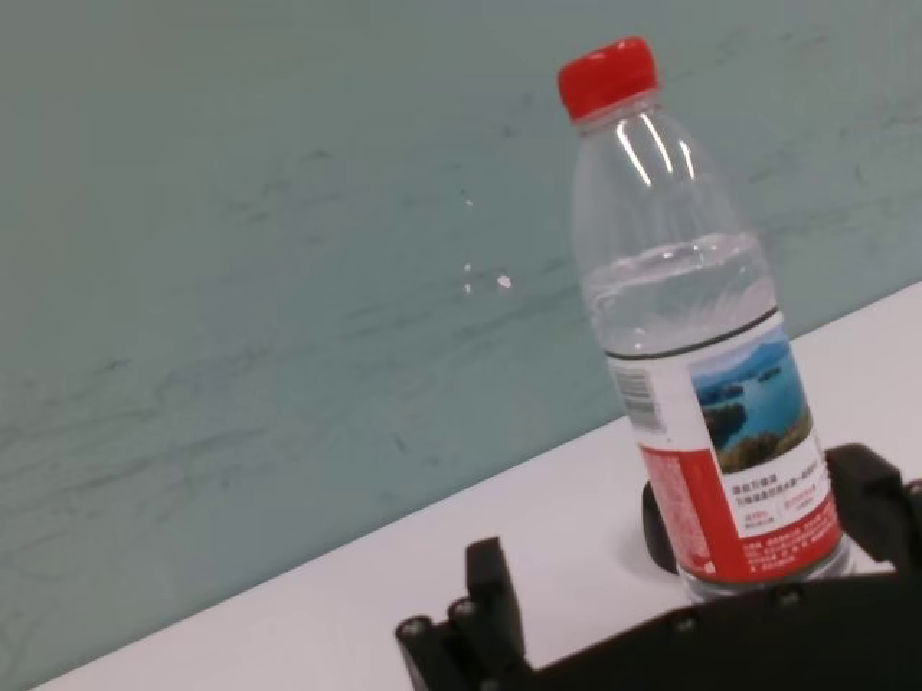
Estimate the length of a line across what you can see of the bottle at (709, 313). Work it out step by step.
Physical size ≈ 6.1 cm
Endpoints: (601, 345), (774, 294)
Apparent size = √((774 - 601)² + (345 - 294)²) = 180 px
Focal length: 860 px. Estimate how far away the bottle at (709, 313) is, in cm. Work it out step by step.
Depth = focal length · physical size / apparent size = 860 · 6.1 / 180 = 29.1 cm
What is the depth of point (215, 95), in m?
0.518
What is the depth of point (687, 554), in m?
0.323
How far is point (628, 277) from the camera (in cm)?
29.5
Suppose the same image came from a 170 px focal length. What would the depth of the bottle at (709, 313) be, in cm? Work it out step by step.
Depth = focal length · physical size / apparent size = 170 · 6.1 / 180 = 5.8 cm
